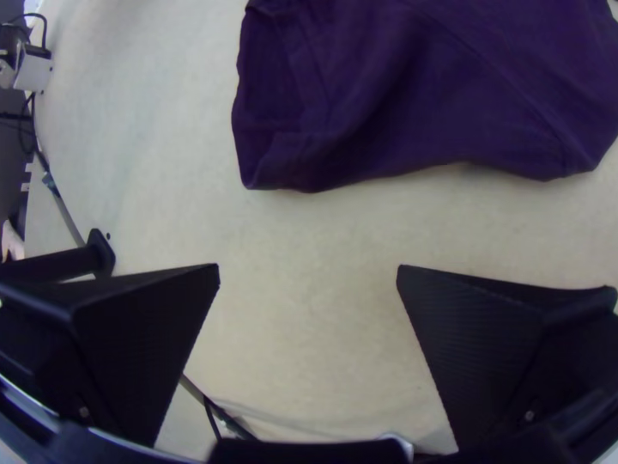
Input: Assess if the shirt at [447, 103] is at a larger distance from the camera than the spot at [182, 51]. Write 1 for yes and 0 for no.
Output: 0
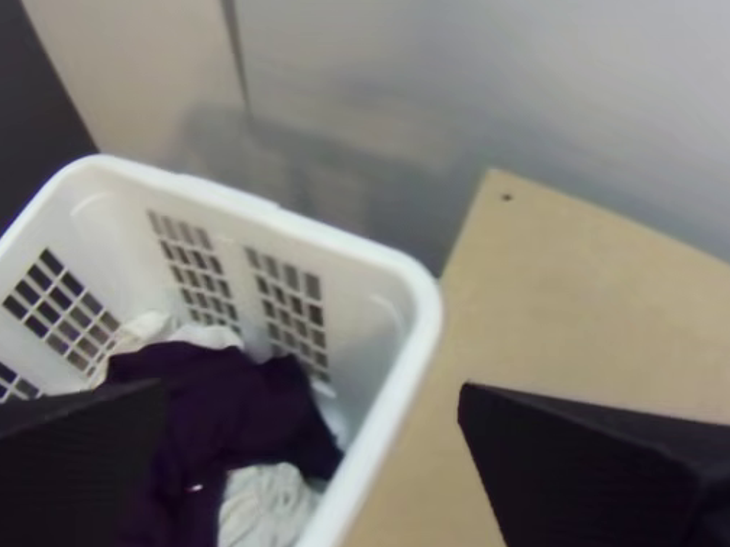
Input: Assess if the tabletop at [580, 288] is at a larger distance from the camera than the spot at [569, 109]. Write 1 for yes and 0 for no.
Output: 0
